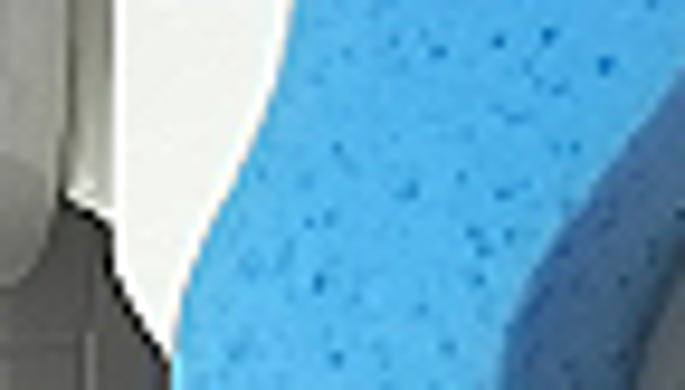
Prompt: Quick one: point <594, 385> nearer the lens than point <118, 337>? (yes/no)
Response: yes

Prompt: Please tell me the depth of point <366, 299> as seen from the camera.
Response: 18.8 cm, roughly.

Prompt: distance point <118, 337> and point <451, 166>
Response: 68.7 cm

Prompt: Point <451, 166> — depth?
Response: That's 16.8 cm.

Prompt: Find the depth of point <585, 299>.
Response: 17.3 cm from the camera.

